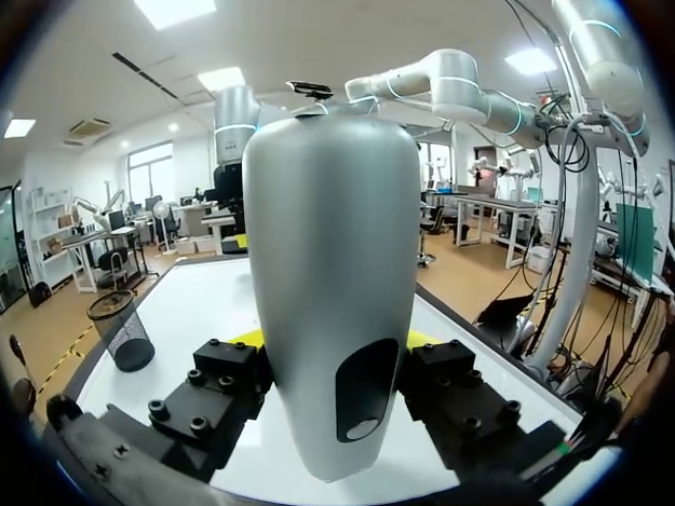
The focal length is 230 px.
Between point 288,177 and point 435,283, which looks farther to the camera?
point 435,283

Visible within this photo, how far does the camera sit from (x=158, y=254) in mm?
3385

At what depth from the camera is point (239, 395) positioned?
6.2 centimetres

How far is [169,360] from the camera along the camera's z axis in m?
0.230

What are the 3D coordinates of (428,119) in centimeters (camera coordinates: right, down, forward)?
(203.5, -297.9, 417.7)

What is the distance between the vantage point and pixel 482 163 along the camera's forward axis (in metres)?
2.710

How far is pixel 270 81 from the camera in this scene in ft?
8.626

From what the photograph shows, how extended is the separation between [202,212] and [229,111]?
3810 millimetres

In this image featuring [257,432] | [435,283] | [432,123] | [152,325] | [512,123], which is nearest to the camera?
[257,432]

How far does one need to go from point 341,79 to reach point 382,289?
3865mm

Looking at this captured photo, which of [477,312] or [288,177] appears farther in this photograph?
[477,312]

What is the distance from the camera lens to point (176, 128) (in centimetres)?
342.7

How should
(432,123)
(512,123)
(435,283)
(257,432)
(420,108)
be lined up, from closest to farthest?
1. (257,432)
2. (512,123)
3. (435,283)
4. (420,108)
5. (432,123)

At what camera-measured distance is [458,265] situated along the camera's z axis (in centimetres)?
243.1

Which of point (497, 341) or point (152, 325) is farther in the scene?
point (497, 341)

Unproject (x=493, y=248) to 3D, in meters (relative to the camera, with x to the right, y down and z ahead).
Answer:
(2.401, -0.047, 2.939)

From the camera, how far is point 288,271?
0.063 metres

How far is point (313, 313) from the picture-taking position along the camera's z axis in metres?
0.065

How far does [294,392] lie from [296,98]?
4300 mm

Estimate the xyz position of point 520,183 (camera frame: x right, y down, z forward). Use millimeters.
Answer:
(2836, -1044, 2580)

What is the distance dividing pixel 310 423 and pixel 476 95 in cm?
60.9

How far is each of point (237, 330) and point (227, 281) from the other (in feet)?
0.712

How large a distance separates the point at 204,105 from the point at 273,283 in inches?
171.46
